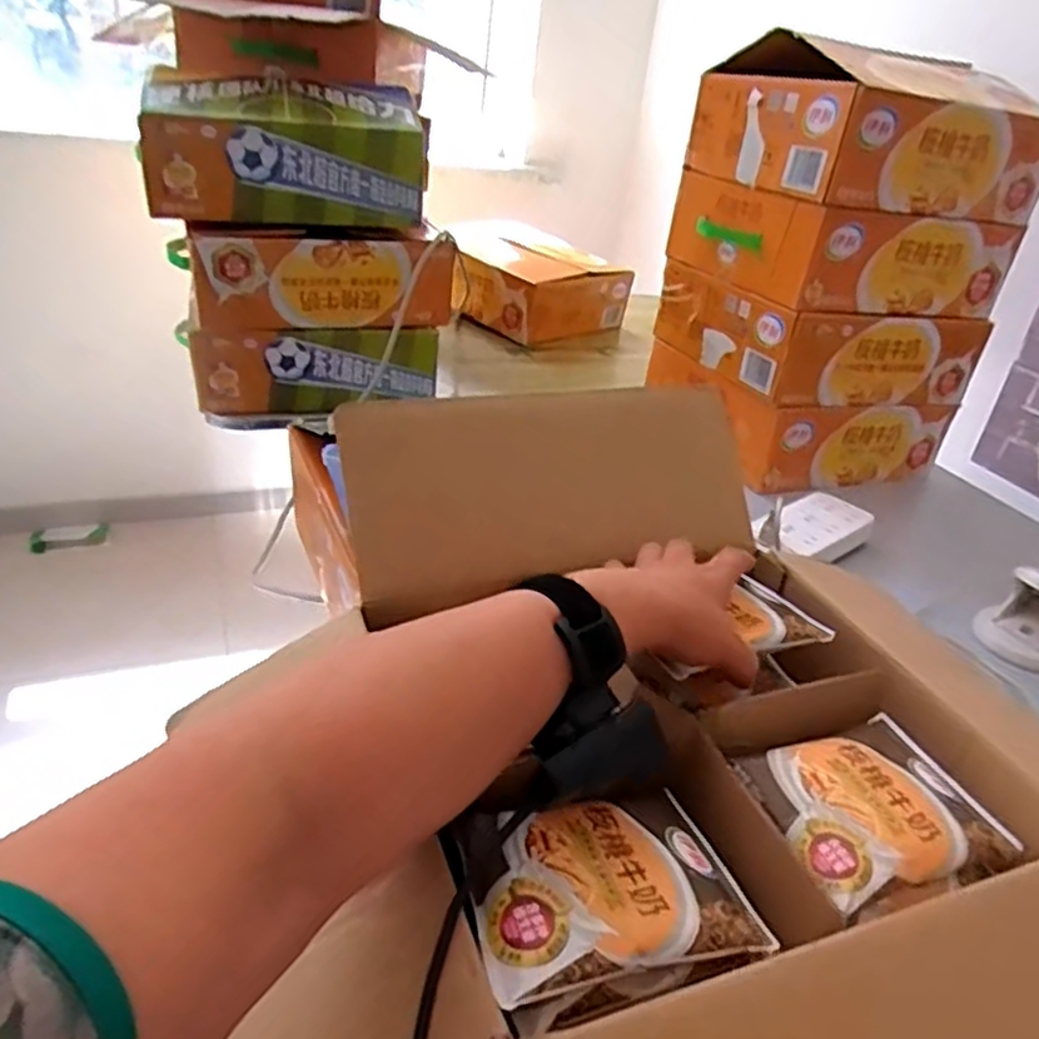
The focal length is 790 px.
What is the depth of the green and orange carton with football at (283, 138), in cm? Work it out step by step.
Edge pixels: (138, 140), (427, 169)
True size ~ 34.3 cm
Apparent size = sqrt((427 - 138)**2 + (169 - 140)**2) = 290 px
Distance from the camera = focal length * true size / apparent size = 790 * 34.3 / 290 = 93.4 cm
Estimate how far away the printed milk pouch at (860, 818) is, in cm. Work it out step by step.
Edge pixels: (732, 761), (1024, 858)
True size ~ 16.5 cm
Apparent size = sqrt((1024 - 732)**2 + (858 - 761)**2) = 308 px
Distance from the camera = focal length * true size / apparent size = 790 * 16.5 / 308 = 42.3 cm
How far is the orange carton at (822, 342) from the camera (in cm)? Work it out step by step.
Edge pixels: (655, 319), (969, 379)
True size ~ 41.6 cm
Apparent size = sqrt((969 - 655)**2 + (379 - 319)**2) = 320 px
Distance from the camera = focal length * true size / apparent size = 790 * 41.6 / 320 = 102.7 cm
